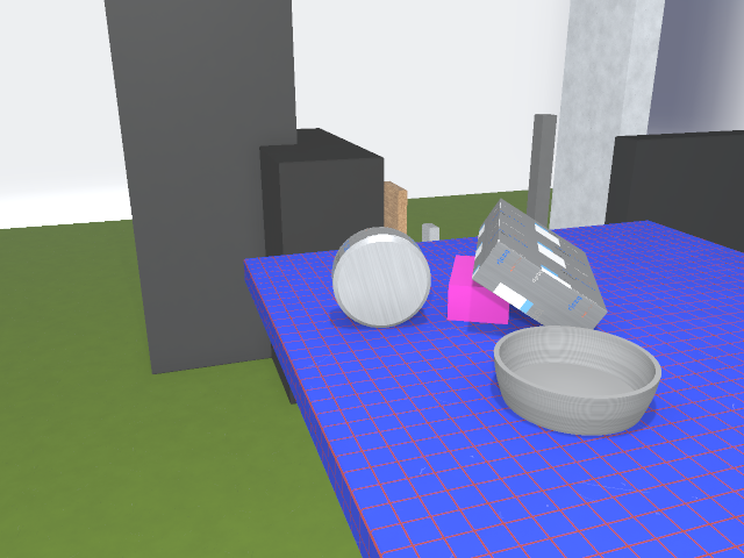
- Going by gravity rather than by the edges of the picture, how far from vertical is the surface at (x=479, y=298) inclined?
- 0 degrees
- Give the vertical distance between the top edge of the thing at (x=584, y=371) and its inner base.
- 1.1 inches
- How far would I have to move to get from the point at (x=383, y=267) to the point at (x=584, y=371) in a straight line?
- 7.1 inches
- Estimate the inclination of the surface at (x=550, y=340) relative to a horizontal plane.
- 79 degrees
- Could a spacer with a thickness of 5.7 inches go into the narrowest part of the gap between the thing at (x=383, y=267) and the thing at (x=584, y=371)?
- no
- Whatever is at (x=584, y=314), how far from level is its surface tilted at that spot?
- 90 degrees
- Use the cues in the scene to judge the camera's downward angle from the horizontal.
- 20 degrees
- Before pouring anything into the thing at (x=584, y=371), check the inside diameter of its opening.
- 4.1 inches
